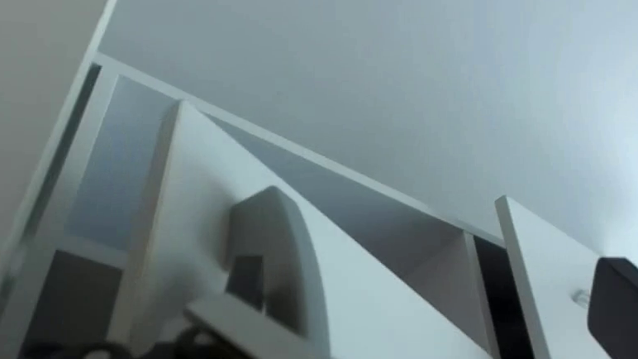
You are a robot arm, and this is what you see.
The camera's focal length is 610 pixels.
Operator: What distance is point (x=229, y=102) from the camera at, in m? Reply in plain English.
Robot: The range from the camera to point (x=229, y=102) is 0.424 m.
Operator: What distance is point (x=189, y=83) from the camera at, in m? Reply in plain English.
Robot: The range from the camera to point (x=189, y=83) is 0.411 m.
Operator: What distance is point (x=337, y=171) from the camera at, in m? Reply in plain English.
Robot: The range from the camera to point (x=337, y=171) is 0.360 m.
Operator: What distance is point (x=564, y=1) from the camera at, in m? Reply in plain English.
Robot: The range from the camera to point (x=564, y=1) is 0.371 m.
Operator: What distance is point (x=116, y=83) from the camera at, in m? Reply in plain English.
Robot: The range from the camera to point (x=116, y=83) is 0.310 m.
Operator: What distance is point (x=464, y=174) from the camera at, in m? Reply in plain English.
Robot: The range from the camera to point (x=464, y=174) is 0.475 m.
